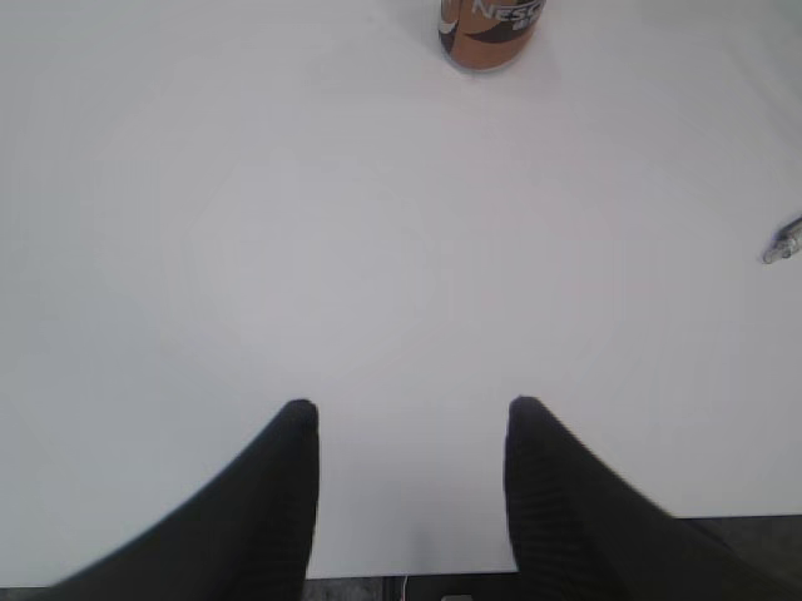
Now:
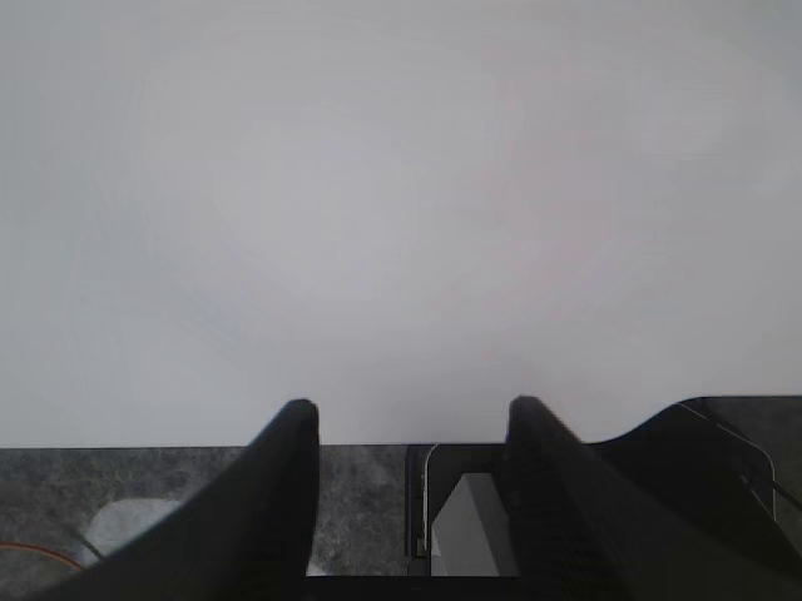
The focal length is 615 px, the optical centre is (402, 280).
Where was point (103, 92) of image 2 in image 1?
[91, 229]
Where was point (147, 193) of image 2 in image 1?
[127, 324]
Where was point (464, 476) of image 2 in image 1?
[444, 597]
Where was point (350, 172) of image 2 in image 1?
[324, 301]
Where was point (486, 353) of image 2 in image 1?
[457, 479]
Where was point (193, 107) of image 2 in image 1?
[177, 243]
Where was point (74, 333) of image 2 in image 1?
[45, 465]
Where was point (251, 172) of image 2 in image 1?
[229, 302]
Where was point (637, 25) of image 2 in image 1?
[583, 170]
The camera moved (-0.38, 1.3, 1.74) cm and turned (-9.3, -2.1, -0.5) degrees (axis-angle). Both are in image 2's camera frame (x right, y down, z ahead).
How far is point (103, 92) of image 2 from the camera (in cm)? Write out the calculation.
In image 1: (91, 229)
Lens distortion: small
With the camera's turn undone = (91, 229) rotated by (9.3, 2.1, 0.5) degrees = (112, 125)
Disparity in y = 125 - 92 = 33 px
Pixels from centre = 125 - 280 = -155 px
Depth = (focal length × move down - pixels from centre × move ahead) / disparity = (615 × 1.3 - (-155) × 1.74) / 33 = (799.5 - (-269.7)) / 33 = 1069.2 / 33 = 32.4 cm
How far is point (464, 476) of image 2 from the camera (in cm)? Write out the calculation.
In image 1: (444, 597)
Lens distortion: small
With the camera's turn undone = (444, 597) rotated by (9.3, 2.1, 0.5) degrees = (461, 481)
Disparity in y = 481 - 476 = 5 px, too small to triangulate
Depth by eye ≈ 95.2 cm
